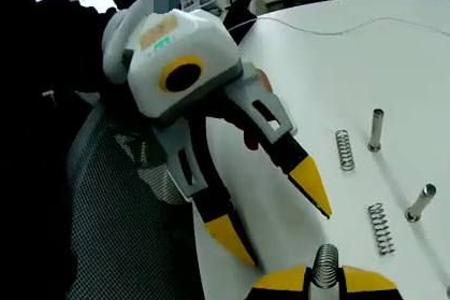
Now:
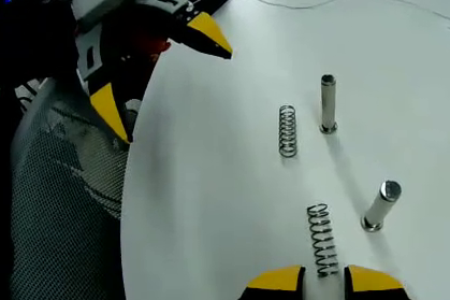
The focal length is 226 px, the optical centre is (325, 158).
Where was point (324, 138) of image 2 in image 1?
[372, 154]
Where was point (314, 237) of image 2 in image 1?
[374, 227]
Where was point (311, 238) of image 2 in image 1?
[373, 228]
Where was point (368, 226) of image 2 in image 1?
[410, 218]
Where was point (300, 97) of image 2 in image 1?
[348, 122]
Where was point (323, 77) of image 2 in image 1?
[375, 111]
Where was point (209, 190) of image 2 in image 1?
[286, 198]
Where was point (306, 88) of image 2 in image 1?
[351, 114]
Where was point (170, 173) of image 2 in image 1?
[244, 186]
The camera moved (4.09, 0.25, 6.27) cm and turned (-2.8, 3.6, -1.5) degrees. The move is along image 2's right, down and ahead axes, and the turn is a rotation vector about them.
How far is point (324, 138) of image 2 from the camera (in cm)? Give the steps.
Same point in image 1: (372, 154)
Lens distortion: small
With the camera's turn undone = (372, 154) rotated by (2.8, -3.6, 1.5) degrees = (358, 144)
Disparity in x = 358 − 324 = 34 px
Pixels from centre = 358 − 325 = 33 px
Depth = (focal length × move right − pixels from centre × move ahead) ÷ disparity = (226 × 4.09 − 33 × 6.27) ÷ 34 = (924.34 − 206.91) ÷ 34 = 717.43 ÷ 34 = 21.1 cm
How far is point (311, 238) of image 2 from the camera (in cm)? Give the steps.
Same point in image 1: (373, 228)
Lens distortion: small
With the camera's turn undone = (373, 228) rotated by (2.8, -3.6, 1.5) degrees = (356, 216)
Disparity in x = 356 − 311 = 45 px
Pixels from centre = 356 − 325 = 31 px
Depth = (focal length × move right − pixels from centre × move ahead) ÷ disparity = (226 × 4.09 − 31 × 6.27) ÷ 45 = (924.34 − 194.37) ÷ 45 = 729.97 ÷ 45 = 16.2 cm
